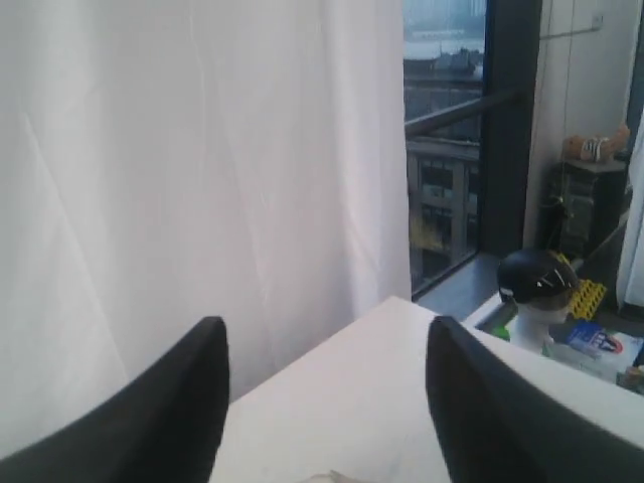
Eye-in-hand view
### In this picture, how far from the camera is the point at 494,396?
From the lens, the point at 494,396 is about 81 millimetres away.

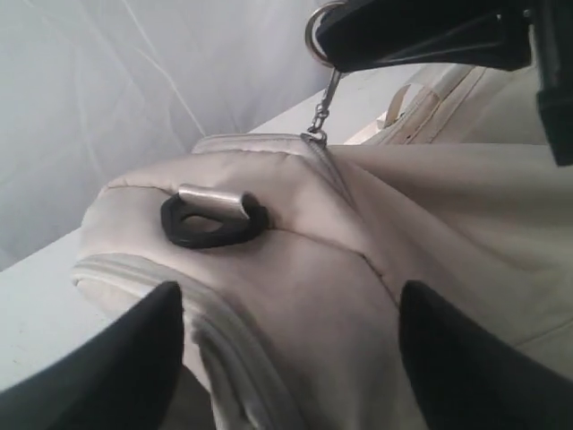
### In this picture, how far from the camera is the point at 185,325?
From the lens, the point at 185,325 is about 112 millimetres away.

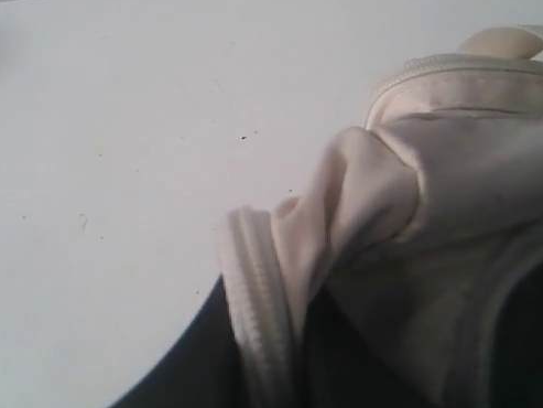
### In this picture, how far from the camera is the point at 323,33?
From the lens, the point at 323,33 is about 519 millimetres away.

